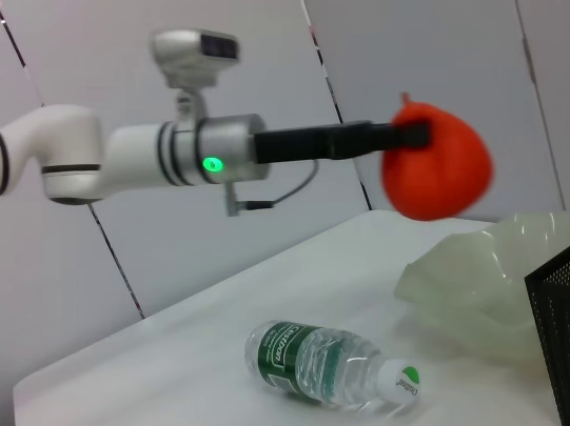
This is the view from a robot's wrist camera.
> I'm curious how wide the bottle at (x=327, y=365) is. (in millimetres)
59 millimetres
